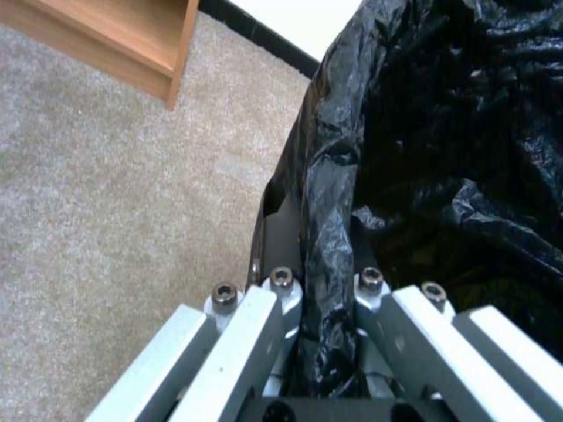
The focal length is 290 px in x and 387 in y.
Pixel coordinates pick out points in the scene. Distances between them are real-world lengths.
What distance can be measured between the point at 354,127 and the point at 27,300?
1.300ft

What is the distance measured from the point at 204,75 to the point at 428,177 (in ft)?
1.827

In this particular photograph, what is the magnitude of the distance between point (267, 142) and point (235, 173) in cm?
12.1

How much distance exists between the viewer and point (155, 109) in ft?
1.747

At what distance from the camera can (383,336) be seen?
85mm

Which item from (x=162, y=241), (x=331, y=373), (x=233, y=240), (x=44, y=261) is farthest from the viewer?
(x=233, y=240)

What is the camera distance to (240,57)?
74.4 cm

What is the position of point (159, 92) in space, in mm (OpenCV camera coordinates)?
(-228, -166, 539)

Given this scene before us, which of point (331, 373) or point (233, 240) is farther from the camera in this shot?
point (233, 240)

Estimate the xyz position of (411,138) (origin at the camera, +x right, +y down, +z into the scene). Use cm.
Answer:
(9.1, -3.7, 19.8)

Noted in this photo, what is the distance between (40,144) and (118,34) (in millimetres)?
180

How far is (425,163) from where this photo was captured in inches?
8.08

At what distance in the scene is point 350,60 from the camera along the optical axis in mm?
114

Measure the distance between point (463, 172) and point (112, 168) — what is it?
457 mm

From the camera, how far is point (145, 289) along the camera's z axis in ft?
1.283

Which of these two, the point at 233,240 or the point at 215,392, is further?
the point at 233,240

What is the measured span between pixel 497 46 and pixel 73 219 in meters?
0.465

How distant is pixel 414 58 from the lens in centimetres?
16.1

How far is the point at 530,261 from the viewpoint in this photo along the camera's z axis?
194 mm

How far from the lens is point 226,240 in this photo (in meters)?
0.488

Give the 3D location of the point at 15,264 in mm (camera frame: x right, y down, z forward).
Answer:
(-310, 48, 333)

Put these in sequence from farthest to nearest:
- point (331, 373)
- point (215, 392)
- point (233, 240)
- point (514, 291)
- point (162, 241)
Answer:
point (233, 240) > point (162, 241) > point (514, 291) > point (331, 373) > point (215, 392)

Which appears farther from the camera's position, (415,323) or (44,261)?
(44,261)
